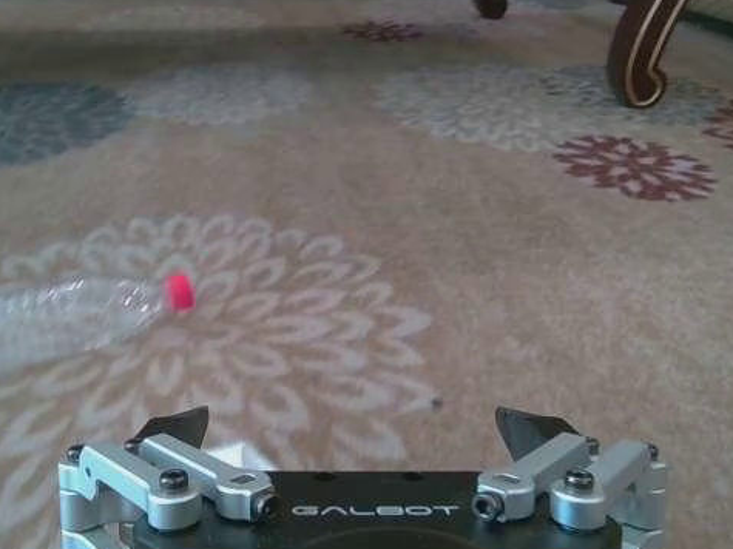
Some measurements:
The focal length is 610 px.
**Which one is closer to the lens, the bottle at pixel (23,321) or point (239,230), in this image?**
The bottle at pixel (23,321).

**Which one is closer to the lens, point (514,117) or point (460,230), in this image?**
Point (460,230).

**Which one is closer to the lens, point (428,452) or point (219,42), in this image?**
Point (428,452).

**Which one is closer to the lens, point (530,63) or point (715,321), in this image?**
Point (715,321).

**Roughly how far is point (428,452) from point (239,230) in the actual scene?**
34.4 cm.

**How far is the bottle at pixel (23,321) to point (514,117)?**
79.2 cm.

